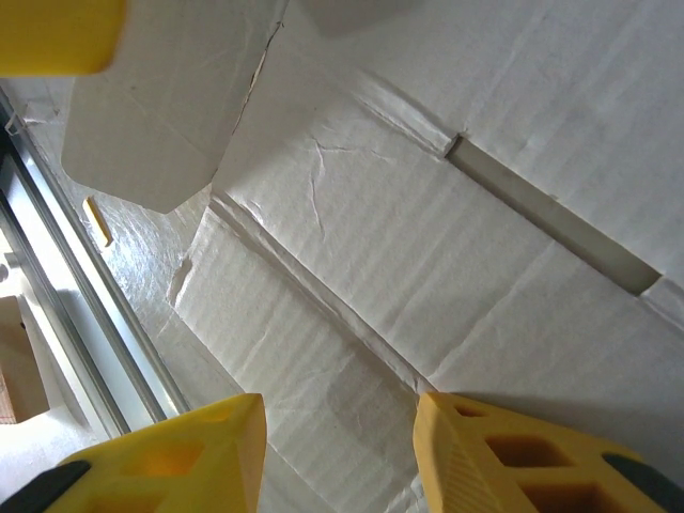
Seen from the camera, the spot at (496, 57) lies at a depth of 7.1 centimeters.
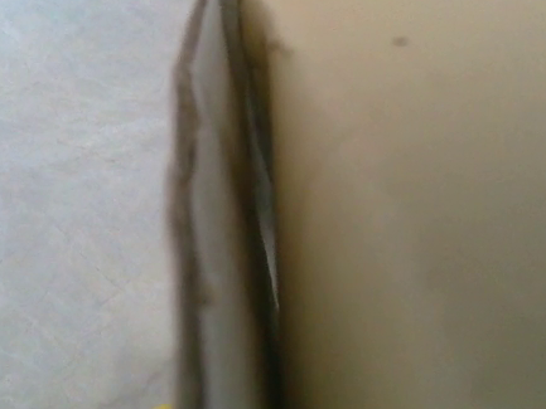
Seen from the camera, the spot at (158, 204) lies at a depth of 22.1 centimeters.
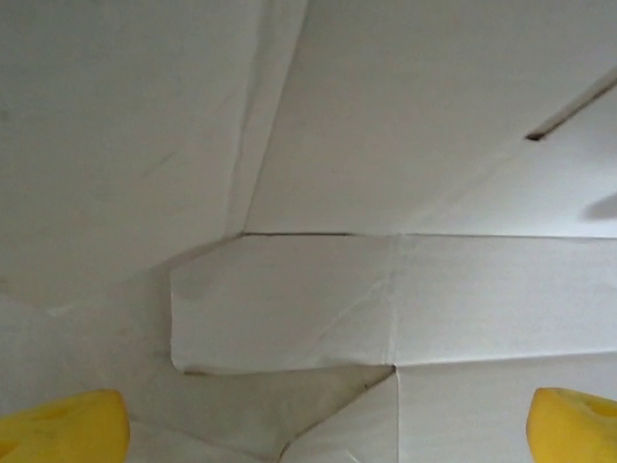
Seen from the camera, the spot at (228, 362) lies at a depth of 11.5 centimeters.
